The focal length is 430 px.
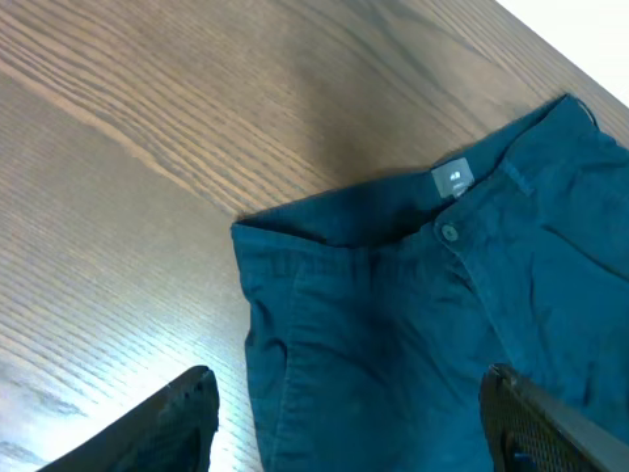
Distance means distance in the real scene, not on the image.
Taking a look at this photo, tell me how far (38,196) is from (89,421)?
185mm

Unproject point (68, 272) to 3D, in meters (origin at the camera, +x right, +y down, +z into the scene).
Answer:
(-0.196, 0.029, 0.358)

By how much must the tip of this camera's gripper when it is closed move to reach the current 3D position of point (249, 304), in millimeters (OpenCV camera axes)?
(-63, 26, 281)

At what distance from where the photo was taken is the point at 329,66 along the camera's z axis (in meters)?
0.41

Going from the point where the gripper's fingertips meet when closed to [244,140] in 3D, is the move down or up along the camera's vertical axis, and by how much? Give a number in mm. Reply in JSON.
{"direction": "up", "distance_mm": 119}

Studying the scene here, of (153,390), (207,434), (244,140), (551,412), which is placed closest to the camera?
(551,412)

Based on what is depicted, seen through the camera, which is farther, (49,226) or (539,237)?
(539,237)

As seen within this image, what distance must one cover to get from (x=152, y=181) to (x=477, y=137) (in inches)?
12.38

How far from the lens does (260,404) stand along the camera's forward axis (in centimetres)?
36.2

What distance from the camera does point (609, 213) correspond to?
1.406ft

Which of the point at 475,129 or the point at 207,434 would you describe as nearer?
the point at 207,434

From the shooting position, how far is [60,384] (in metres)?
0.35

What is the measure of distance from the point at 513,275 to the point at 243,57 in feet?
1.09

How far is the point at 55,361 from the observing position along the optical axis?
35.0 centimetres

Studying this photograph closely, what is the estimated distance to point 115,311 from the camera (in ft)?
1.18

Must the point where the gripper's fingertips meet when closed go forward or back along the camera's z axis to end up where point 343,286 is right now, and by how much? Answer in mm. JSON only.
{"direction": "forward", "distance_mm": 290}

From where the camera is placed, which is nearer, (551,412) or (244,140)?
(551,412)

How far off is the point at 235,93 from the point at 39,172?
172mm

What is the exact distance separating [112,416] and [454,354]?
29.6 centimetres

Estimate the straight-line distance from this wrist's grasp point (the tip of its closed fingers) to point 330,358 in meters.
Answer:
0.29

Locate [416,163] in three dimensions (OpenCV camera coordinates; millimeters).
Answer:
(100, -72, 412)

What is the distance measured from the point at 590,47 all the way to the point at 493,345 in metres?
0.33

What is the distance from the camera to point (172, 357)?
362 millimetres

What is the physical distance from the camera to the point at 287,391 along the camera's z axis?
0.36 m

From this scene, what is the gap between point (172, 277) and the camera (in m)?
0.37

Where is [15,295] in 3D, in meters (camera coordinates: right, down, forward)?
(-0.233, 0.047, 0.351)

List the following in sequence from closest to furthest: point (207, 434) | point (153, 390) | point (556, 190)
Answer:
point (207, 434)
point (153, 390)
point (556, 190)
